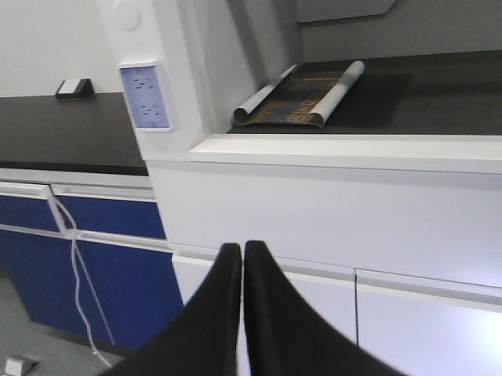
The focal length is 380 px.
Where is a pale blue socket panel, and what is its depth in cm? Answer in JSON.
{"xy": [145, 97], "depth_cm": 57.7}
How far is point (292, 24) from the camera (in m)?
1.193
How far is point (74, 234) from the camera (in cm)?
102.7
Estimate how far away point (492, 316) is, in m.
0.557
